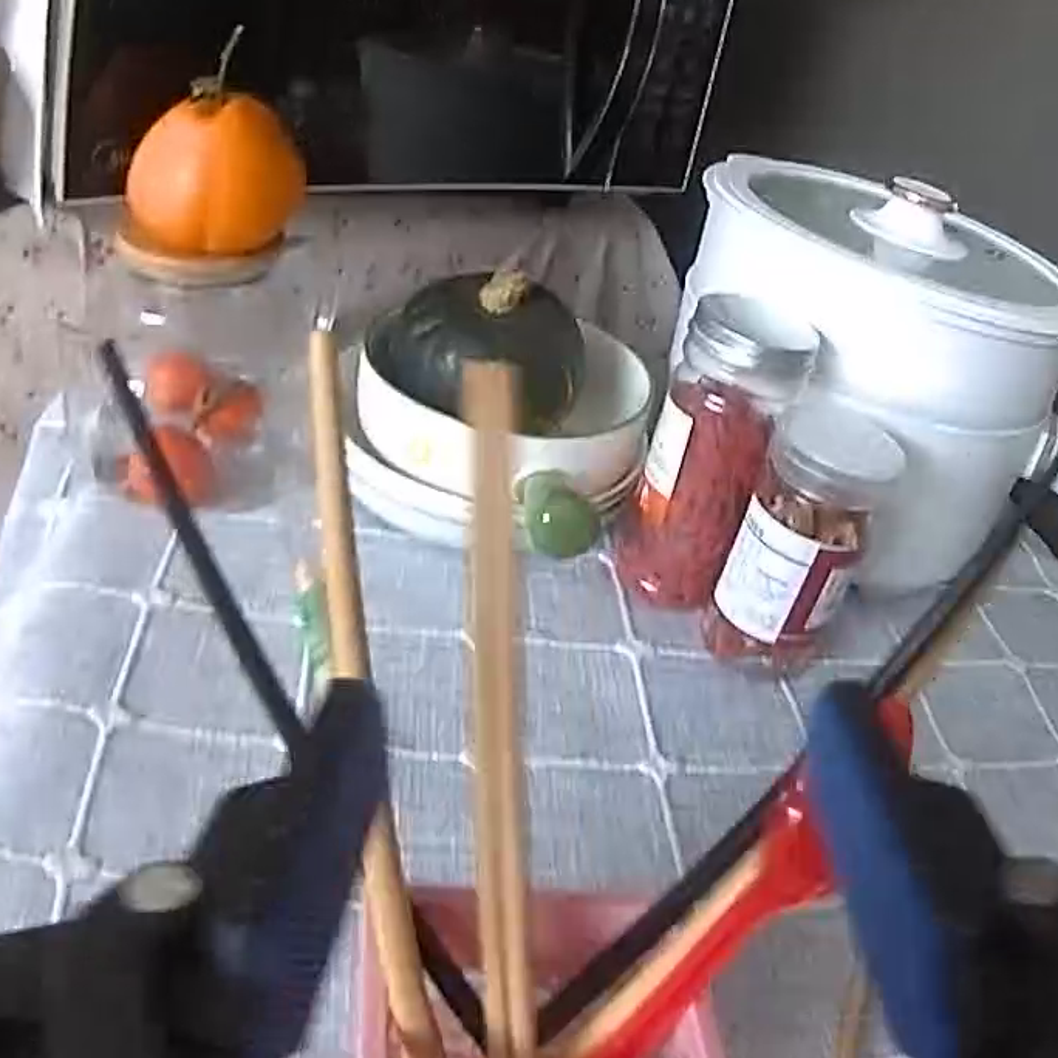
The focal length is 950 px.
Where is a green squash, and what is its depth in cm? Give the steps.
Location: (477, 316)
Edge pixels: (382, 319), (581, 364)
Span in pixels = sqrt((581 - 382)^2 + (364 - 319)^2) = 204 px
Physical span: about 10.2 cm
Depth = focal length * physical span / span in pixels = 950 * 10.2 / 204 = 47.5 cm
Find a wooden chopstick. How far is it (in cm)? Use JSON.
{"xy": [390, 945], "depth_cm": 16.8}
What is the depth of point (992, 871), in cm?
7.7
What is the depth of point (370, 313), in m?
0.635
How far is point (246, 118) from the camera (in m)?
0.370
